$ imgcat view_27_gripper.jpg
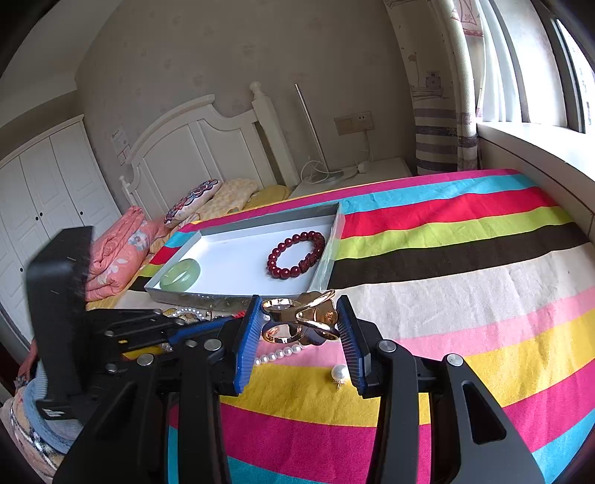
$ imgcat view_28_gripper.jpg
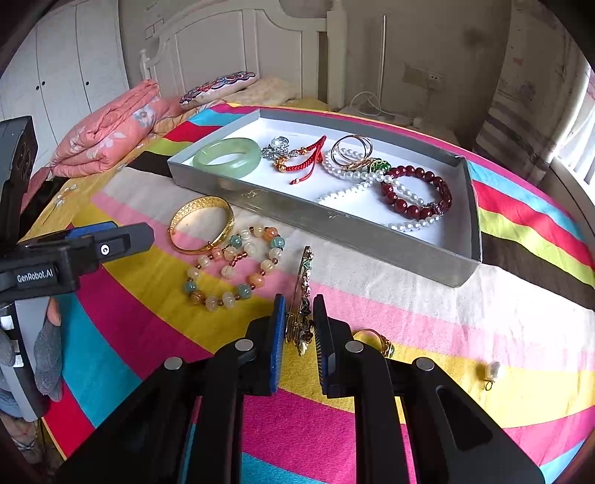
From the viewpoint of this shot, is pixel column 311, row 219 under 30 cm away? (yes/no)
yes
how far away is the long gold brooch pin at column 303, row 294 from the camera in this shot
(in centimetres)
It's 13.1 cm away.
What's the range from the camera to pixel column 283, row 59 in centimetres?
82.1 cm from the camera.
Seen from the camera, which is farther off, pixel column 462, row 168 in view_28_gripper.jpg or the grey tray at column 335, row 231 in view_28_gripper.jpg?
Pixel column 462, row 168 in view_28_gripper.jpg is the more distant one.
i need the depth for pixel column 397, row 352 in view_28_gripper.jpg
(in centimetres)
It's 11.2 cm away.
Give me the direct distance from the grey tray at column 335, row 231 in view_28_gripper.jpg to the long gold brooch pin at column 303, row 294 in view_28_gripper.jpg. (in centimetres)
Close to 5.0 cm.
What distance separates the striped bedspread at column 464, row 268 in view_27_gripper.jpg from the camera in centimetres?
The striped bedspread at column 464, row 268 in view_27_gripper.jpg sits about 17.6 cm away.
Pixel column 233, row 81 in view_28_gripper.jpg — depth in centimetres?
Pixel column 233, row 81 in view_28_gripper.jpg sits about 75.0 cm away.
